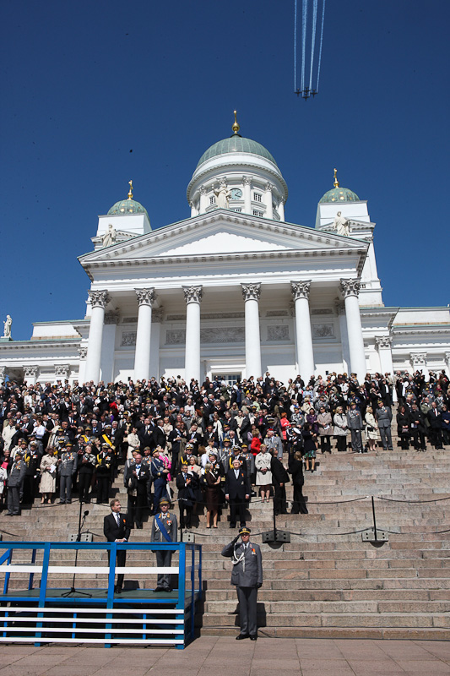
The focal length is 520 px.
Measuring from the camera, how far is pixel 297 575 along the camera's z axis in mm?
9258

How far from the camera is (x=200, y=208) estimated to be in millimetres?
49625

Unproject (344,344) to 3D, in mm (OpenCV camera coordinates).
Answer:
(7200, 383, 31375)

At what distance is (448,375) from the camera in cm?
4012

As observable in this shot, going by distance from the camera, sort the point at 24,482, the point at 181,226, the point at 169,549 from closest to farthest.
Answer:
the point at 169,549
the point at 24,482
the point at 181,226

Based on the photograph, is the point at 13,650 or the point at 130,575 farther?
the point at 130,575

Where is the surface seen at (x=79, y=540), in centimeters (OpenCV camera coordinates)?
(-302, 421, 1080)

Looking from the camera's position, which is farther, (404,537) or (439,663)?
(404,537)

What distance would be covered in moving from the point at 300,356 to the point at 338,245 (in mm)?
6991

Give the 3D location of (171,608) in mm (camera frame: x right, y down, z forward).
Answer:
(-753, 3829, 7340)

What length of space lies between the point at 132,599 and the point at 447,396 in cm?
1376

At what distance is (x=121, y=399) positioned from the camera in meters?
20.2

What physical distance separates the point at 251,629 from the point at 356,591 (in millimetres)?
2202

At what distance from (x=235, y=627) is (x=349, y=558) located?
2.90m

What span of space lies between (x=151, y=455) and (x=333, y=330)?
21191 millimetres

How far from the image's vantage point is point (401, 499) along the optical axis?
12.5 metres

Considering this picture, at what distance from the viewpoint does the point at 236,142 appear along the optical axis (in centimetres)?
5281

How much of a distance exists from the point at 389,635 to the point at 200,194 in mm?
46854

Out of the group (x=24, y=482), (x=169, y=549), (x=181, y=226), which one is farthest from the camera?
(x=181, y=226)

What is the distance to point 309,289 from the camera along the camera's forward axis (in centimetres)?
3052

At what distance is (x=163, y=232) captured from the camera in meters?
30.8

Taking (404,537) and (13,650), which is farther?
(404,537)

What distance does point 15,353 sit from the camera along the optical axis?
4700 cm
